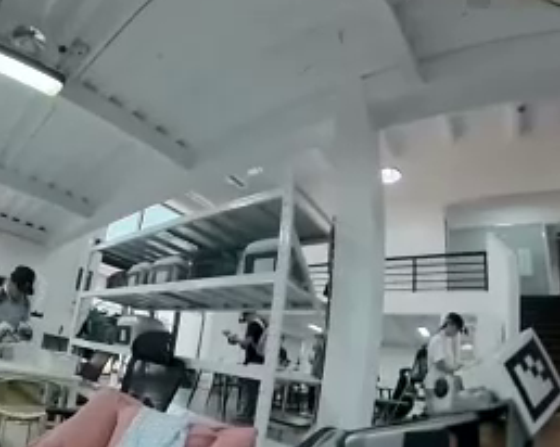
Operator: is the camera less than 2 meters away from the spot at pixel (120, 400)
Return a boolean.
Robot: true
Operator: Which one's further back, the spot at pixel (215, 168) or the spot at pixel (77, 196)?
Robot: That's the spot at pixel (77, 196).
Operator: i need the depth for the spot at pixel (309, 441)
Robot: It's roughly 1.26 meters from the lens.
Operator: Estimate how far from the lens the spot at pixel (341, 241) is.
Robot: It's roughly 1.90 meters from the lens.
